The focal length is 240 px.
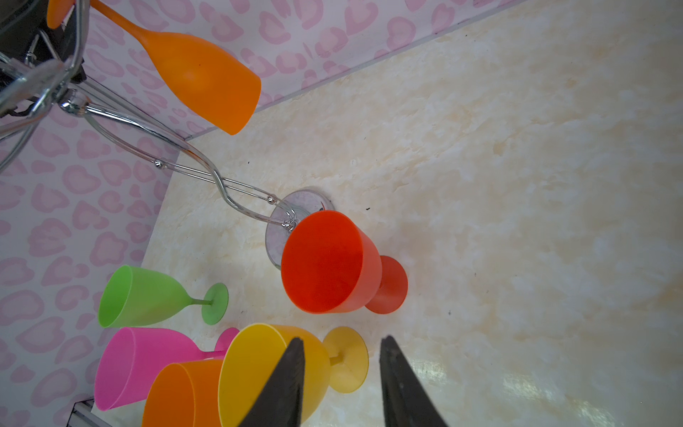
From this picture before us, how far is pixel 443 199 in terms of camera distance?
33.7cm

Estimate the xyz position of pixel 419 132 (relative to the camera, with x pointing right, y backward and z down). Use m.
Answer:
(0.131, -0.390, -0.126)

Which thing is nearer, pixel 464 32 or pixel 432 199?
pixel 432 199

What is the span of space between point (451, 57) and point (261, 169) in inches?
16.86

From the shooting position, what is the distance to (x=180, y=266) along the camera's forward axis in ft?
1.898

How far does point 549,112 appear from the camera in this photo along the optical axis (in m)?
0.310

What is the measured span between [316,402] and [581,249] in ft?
1.002

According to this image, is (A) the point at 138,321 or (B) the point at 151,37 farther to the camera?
(A) the point at 138,321

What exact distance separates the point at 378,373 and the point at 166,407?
0.239m

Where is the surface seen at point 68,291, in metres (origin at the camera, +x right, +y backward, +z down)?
(-0.681, -0.599, 0.180)

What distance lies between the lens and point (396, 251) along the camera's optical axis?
345mm

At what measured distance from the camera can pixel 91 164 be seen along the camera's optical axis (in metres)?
0.657

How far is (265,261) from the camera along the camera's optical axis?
456 mm

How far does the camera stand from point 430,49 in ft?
1.429

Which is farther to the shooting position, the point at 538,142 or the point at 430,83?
the point at 430,83

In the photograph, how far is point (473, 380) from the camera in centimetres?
25.8

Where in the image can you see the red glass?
[324,262]
